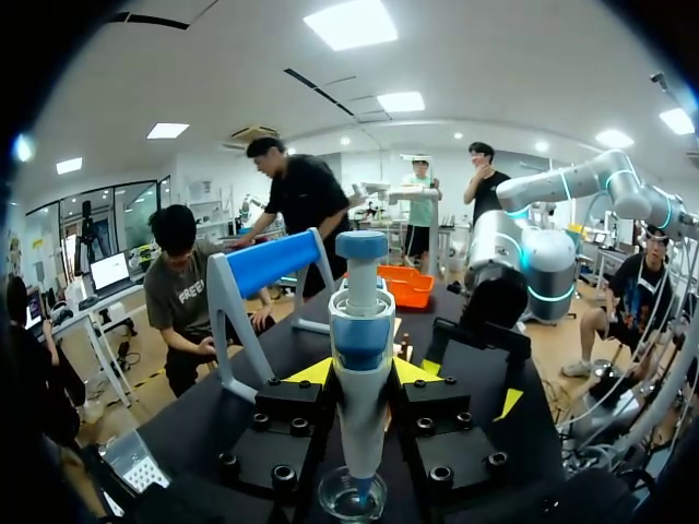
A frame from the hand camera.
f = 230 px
How far off is the spot at x=371, y=129 from whoever took this picture?
3.67 m

What's the camera's distance to the pipette at pixel x=360, y=349?
0.09 m

how far is the spot at x=371, y=129 from the pipette at pixel x=360, y=349 in real life
4.48 m

